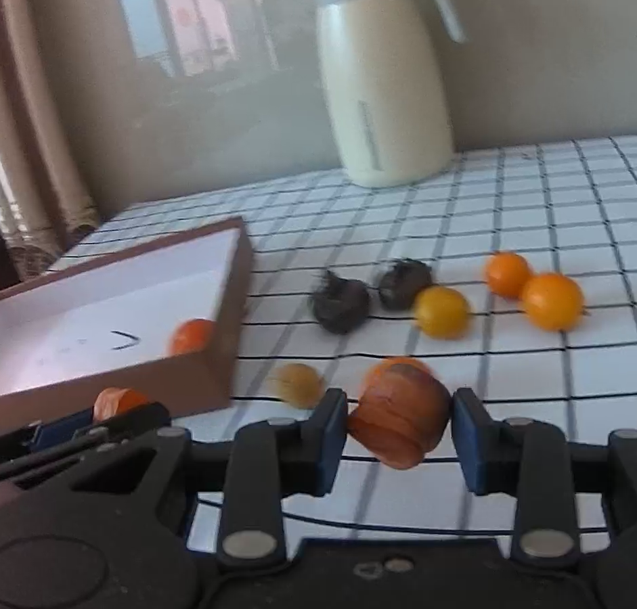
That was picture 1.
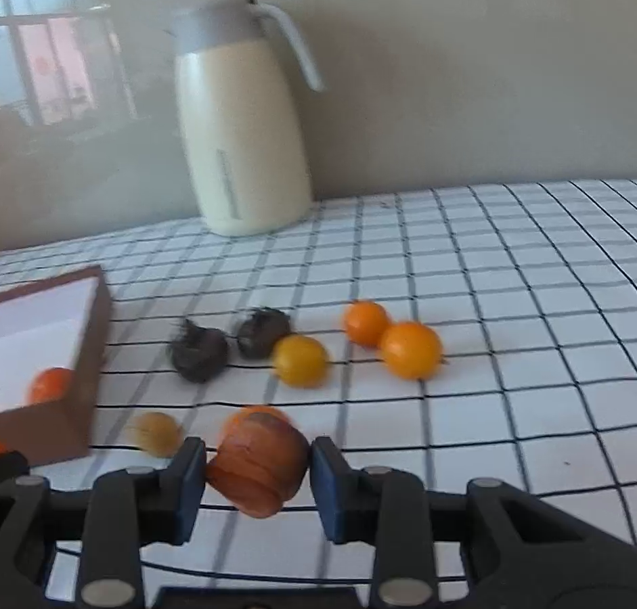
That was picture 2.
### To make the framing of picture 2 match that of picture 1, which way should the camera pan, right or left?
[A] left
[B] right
A

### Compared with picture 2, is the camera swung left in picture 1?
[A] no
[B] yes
B

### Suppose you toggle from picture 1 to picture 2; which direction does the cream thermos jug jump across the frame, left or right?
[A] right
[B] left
B

